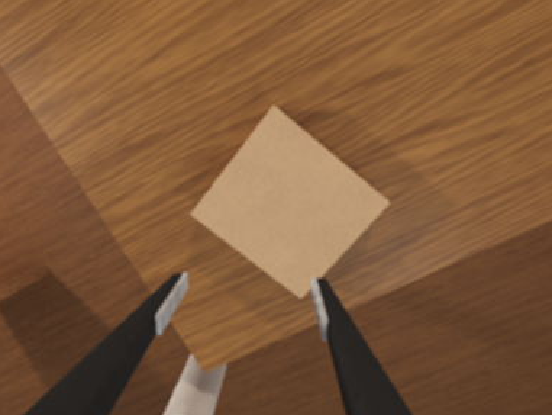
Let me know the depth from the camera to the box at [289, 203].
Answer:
About 38.4cm from the camera.
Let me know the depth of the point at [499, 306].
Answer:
About 148.3cm from the camera.
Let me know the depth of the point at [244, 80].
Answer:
About 39.1cm from the camera.
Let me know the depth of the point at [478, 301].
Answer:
About 148.1cm from the camera.
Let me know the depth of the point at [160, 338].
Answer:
About 162.2cm from the camera.
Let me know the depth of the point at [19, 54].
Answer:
About 39.6cm from the camera.
